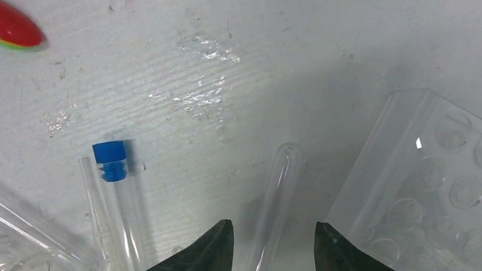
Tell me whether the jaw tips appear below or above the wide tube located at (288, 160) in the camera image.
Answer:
In the camera image, the jaw tips are below the wide tube located at (288, 160).
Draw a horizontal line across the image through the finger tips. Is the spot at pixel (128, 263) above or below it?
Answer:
The spot at pixel (128, 263) appears below the finger tips in the image.
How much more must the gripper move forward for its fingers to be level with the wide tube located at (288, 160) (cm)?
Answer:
I'd say 3.2 cm.
